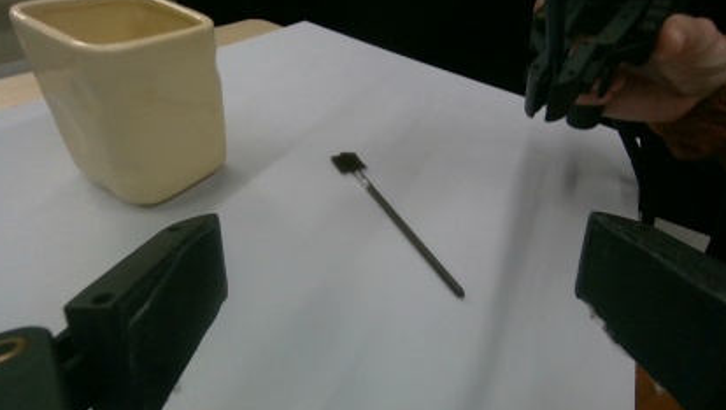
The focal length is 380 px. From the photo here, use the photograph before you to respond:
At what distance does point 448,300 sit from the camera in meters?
0.238

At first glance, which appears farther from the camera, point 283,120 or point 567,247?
point 283,120

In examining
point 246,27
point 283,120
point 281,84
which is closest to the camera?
point 283,120

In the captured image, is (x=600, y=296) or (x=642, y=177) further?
(x=642, y=177)

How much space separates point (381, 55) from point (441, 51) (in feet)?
1.649

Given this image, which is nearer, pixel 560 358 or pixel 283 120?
pixel 560 358

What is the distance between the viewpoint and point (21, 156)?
0.905 ft

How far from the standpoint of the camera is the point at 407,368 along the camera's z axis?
0.660 feet

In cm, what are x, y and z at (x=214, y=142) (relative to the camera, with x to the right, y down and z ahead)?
(-10.6, -4.5, 27.1)

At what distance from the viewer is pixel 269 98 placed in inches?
15.57

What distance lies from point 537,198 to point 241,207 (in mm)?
248

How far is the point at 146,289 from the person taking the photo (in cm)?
6.3

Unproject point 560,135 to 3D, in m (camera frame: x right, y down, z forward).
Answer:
(0.223, -0.079, 0.430)

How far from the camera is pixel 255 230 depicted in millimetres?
258

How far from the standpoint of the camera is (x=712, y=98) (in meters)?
0.257

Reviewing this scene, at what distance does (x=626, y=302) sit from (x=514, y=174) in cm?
30.1

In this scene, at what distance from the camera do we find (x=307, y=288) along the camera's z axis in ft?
0.753

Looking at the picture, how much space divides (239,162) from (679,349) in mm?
297

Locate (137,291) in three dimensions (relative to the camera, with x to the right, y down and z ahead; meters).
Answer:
(-0.037, 0.014, 0.061)

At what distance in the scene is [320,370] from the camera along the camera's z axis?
19.4 centimetres

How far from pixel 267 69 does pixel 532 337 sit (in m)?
0.392

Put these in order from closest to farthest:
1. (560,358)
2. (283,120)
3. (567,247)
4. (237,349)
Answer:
(237,349)
(560,358)
(567,247)
(283,120)
